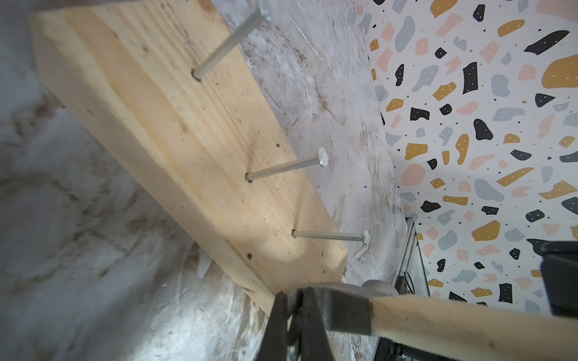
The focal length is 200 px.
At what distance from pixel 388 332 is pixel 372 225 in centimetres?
26.1

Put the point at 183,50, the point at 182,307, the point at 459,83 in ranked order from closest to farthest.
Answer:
1. the point at 183,50
2. the point at 182,307
3. the point at 459,83

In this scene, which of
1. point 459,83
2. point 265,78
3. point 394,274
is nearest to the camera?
point 265,78

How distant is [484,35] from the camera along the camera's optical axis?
1.294 feet

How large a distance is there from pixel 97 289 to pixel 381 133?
49.0 cm

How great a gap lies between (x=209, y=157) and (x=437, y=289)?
2.538 ft

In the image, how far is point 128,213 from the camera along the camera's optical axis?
10.1 cm

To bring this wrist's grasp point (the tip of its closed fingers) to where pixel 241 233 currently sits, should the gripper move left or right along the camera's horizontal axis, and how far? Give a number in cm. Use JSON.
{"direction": "left", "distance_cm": 2.2}

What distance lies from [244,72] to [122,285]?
0.119 m

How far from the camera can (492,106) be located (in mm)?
421

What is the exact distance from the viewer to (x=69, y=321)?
0.082 m

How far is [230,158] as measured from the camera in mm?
103

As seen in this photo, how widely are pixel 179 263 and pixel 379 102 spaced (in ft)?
1.853

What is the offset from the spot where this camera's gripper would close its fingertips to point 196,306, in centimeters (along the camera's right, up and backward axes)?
(-5.2, -1.4, -2.4)

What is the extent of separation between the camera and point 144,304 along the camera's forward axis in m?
0.101

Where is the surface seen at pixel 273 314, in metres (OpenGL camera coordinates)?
(-0.005, -0.046, -0.079)

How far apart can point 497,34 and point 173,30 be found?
578mm

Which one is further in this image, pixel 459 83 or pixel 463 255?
pixel 463 255

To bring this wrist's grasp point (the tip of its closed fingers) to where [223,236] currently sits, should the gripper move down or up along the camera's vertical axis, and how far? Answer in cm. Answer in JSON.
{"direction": "up", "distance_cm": 2.9}

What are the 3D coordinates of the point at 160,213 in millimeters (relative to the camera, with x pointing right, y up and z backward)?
(-68, -13, -111)

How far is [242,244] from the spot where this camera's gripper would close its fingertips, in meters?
0.033

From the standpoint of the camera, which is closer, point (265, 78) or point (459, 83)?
point (265, 78)

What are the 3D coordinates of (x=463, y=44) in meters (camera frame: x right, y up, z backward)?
(0.361, 0.274, -0.413)

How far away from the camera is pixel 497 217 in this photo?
47.8 cm

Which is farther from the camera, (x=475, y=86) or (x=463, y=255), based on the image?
(x=463, y=255)

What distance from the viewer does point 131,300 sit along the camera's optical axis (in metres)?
0.097

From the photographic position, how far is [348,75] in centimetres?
34.4
